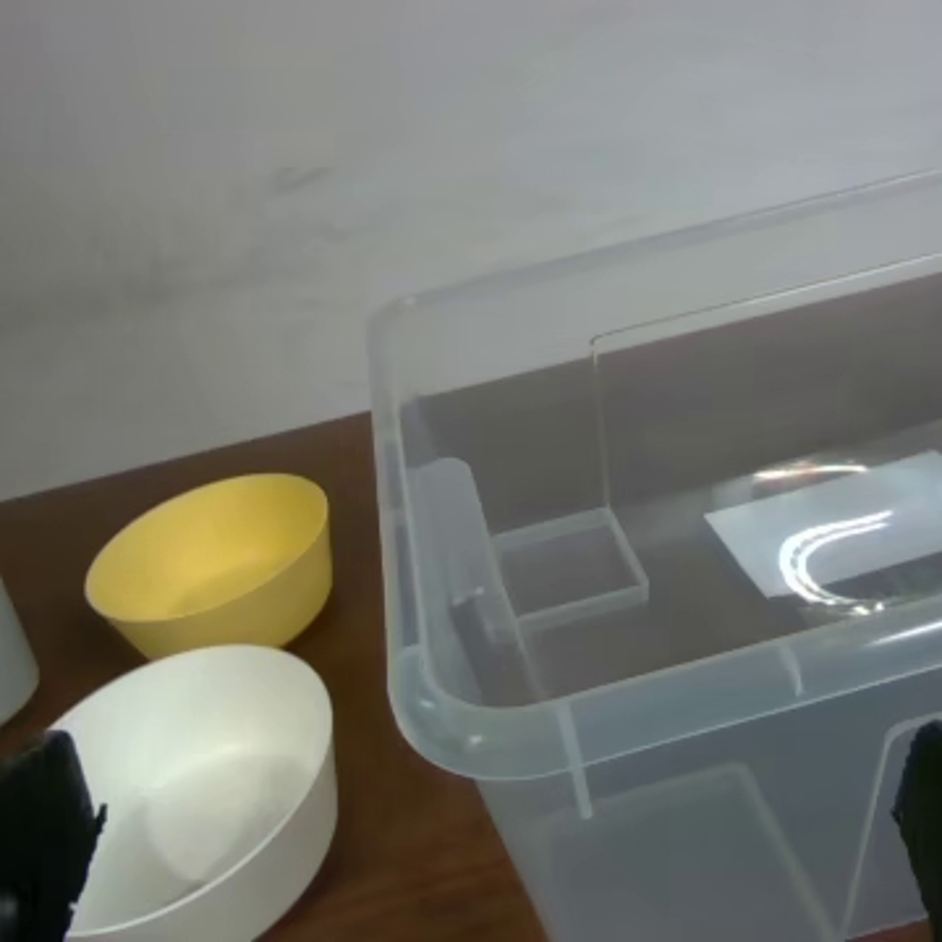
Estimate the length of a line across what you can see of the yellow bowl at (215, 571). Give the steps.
Real size ≈ 11.3 cm
Edge pixels: (88, 578), (327, 554)
Size in pixels = √((327 - 88)² + (578 - 554)²) = 240 px
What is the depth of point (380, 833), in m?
0.302
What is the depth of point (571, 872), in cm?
19.3
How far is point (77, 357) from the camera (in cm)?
59.8
